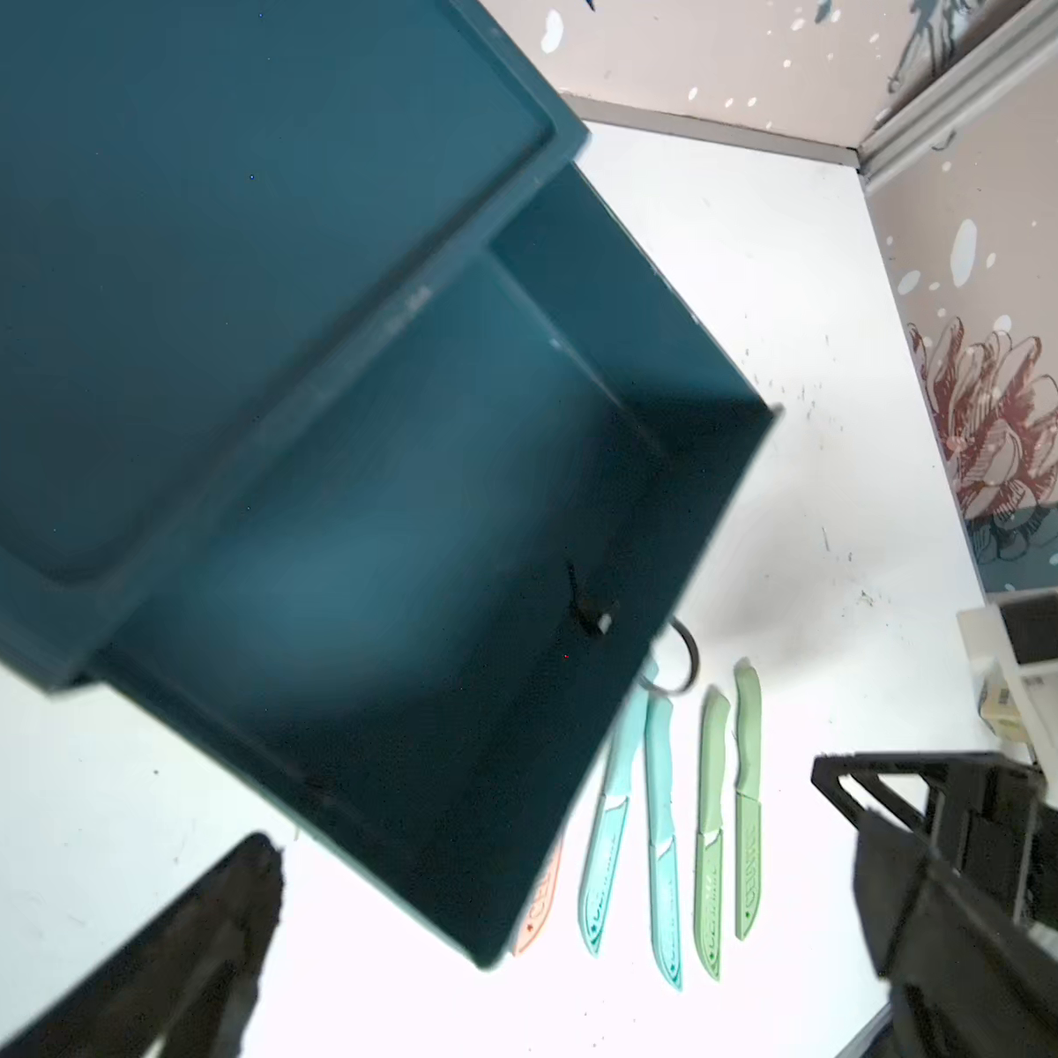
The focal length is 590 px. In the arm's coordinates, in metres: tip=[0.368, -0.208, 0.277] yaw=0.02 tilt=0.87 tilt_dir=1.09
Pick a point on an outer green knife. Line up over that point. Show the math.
Outer green knife: at (748, 696)
Where the gripper would land: (400, 773)
Gap right in the image ≈ 0.303 m
Gap up in the image ≈ 0.020 m
Image right, in the arm's axes = (cos(yaw), sin(yaw)) = (cos(0.02), sin(0.02)) = (1.000, 0.020)
Image up, in the arm's axes = (-sin(yaw), cos(yaw)) = (-0.020, 1.000)
Move = gap right × image right + gap up × image up = 0.303 × (1.000, 0.020) + 0.020 × (-0.020, 1.000) = (0.303, 0.026) m
Goal = tip + move = (0.368, -0.208) + (0.303, 0.026) = (0.671, -0.182) m
Length of the move = √(0.303² + 0.026²) = 0.304 m
Lined up before the move (within 0.02 m)? 0.304 ≥ 0.02, so no
